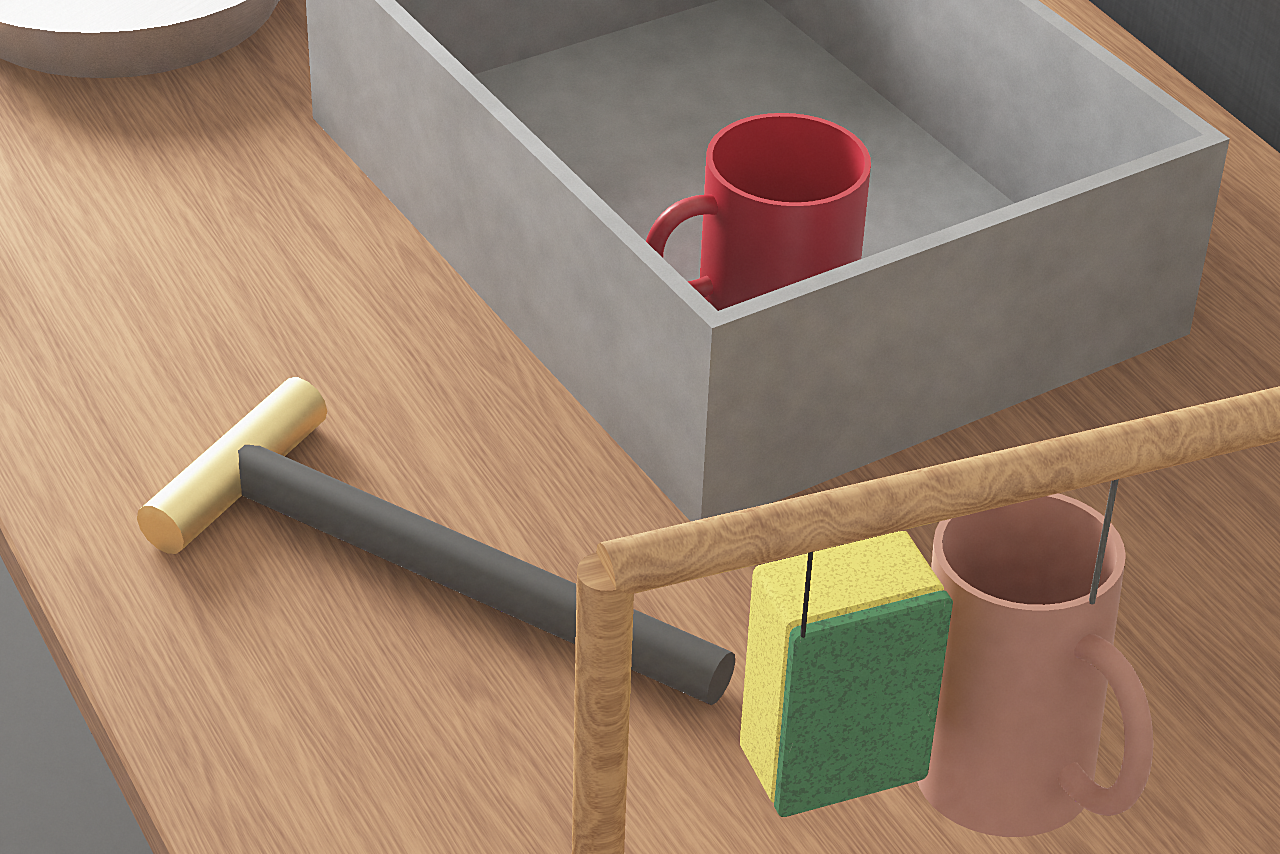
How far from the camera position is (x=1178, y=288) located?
1.332 meters

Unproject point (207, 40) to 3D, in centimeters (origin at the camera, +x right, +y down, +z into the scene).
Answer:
(-24.7, -22.1, 151.3)

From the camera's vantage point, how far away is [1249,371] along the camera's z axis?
4.391ft

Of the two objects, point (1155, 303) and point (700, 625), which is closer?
point (700, 625)

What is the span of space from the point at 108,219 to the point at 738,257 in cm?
34.8

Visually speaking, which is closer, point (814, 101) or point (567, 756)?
point (567, 756)

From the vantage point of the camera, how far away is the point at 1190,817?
1107mm

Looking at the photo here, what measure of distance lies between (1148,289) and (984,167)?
0.167 metres

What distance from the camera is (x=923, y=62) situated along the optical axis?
4.829 feet

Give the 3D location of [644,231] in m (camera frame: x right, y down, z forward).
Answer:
(0.002, -0.104, 1.411)

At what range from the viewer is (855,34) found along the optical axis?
1.522 m

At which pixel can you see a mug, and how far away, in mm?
(770, 231), 1290 mm

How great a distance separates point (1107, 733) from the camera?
1.142 metres

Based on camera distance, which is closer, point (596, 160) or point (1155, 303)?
point (1155, 303)

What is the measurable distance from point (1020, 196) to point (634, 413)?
300mm

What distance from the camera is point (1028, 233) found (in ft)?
4.069

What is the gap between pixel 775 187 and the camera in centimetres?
136.7

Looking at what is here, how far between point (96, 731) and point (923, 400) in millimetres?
417

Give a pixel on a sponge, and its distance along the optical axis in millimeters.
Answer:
(844, 672), 890 millimeters
